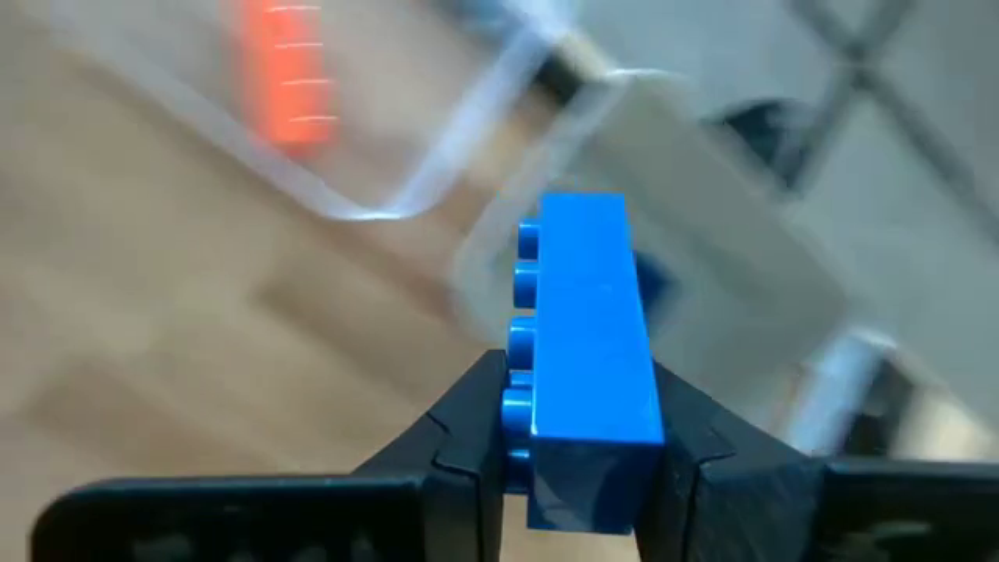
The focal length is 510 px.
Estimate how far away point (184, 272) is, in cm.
23.4
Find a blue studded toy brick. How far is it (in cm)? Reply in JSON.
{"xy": [581, 358], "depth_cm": 7.9}
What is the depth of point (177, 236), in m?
0.233
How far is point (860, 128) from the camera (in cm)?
43.5
